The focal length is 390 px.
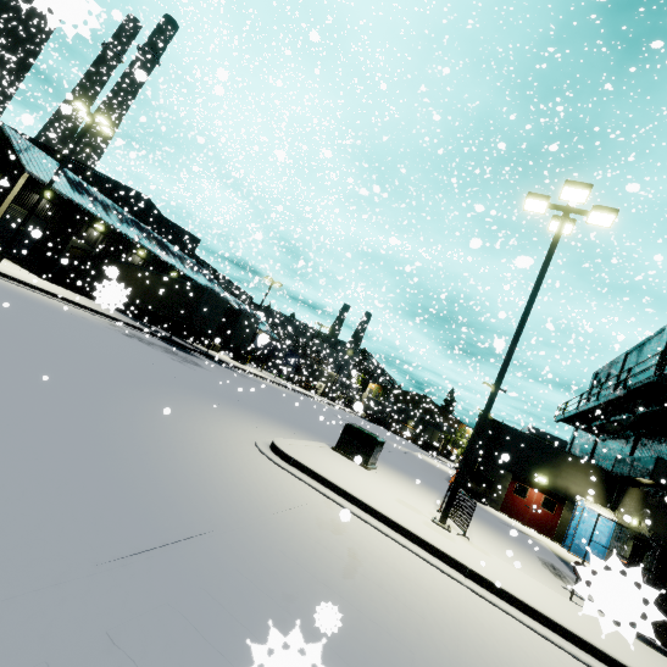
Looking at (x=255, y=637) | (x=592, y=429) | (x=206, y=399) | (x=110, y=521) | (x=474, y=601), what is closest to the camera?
(x=255, y=637)

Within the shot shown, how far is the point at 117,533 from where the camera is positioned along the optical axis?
12.3 feet

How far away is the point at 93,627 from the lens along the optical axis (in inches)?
105

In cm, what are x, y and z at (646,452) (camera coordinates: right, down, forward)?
(1676, 634, 2208)

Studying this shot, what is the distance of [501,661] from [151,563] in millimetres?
4741

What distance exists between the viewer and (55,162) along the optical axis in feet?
91.6

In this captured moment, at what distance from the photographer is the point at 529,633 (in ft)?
22.9

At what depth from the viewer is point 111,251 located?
3503cm

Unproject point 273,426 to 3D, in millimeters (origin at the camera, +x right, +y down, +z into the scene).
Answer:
(-2258, 3413, 14657)

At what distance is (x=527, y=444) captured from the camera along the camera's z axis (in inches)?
1004

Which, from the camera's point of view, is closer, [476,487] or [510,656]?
[510,656]

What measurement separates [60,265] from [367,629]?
36341mm

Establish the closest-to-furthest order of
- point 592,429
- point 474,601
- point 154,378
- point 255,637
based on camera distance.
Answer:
point 255,637 < point 474,601 < point 154,378 < point 592,429

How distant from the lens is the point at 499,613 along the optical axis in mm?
7154

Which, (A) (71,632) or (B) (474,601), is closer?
(A) (71,632)

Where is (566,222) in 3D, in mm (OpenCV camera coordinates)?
(6947, -3350, 11805)

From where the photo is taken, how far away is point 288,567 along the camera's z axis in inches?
191

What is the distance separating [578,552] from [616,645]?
16.7 m

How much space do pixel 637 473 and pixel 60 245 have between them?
4059 cm

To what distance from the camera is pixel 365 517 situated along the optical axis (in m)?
8.48

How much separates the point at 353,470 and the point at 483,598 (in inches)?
206

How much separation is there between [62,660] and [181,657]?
78 cm

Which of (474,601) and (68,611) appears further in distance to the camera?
(474,601)
